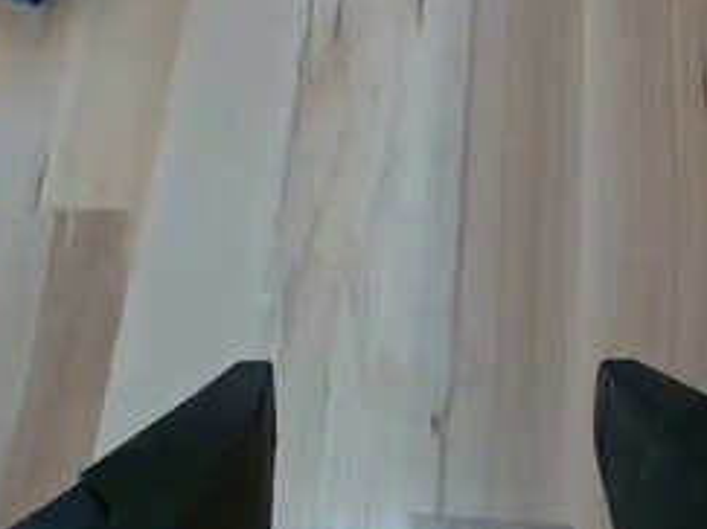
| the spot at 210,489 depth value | 75 mm |
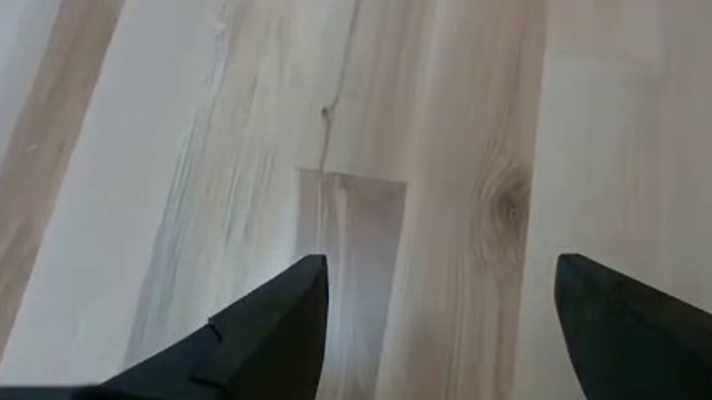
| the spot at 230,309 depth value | 79 mm |
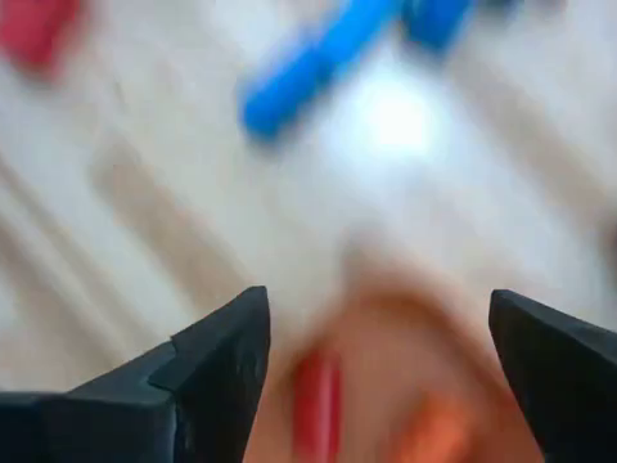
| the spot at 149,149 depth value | 292 mm |
